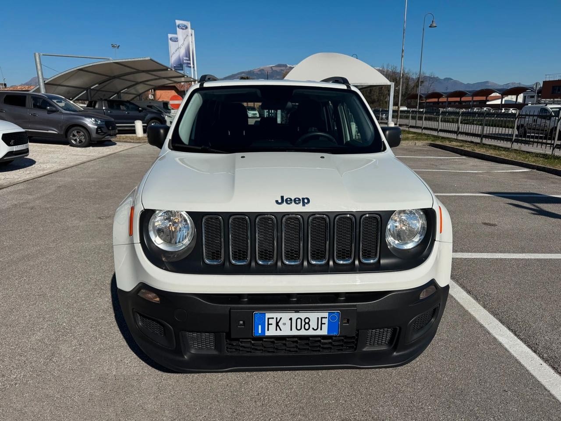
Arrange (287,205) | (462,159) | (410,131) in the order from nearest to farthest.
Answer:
1. (287,205)
2. (462,159)
3. (410,131)

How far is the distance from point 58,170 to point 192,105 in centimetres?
764

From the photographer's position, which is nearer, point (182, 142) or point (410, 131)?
point (182, 142)

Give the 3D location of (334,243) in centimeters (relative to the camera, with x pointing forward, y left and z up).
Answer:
(217, -28, -17)

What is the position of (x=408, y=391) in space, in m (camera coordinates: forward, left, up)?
(2.47, -0.75, -1.07)

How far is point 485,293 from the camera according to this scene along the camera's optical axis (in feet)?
12.3

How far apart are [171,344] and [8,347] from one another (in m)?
1.43

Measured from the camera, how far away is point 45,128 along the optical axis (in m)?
14.1

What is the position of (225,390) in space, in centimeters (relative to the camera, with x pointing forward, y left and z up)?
(247, 32, -106)

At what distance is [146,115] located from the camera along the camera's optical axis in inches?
807

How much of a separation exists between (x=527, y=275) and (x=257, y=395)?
3.13 meters

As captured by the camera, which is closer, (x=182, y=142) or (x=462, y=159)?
(x=182, y=142)

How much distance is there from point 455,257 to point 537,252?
103cm

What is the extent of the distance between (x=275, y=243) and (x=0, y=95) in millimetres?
15770

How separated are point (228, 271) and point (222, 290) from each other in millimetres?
105

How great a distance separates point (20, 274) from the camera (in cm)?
400

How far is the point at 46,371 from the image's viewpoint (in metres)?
2.60

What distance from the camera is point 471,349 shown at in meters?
2.89

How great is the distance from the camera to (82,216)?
6.02 m

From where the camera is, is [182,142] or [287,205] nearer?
[287,205]

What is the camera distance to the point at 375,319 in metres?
2.14

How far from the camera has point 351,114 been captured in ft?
12.2

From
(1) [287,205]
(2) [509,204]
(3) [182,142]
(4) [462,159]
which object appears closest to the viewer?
(1) [287,205]
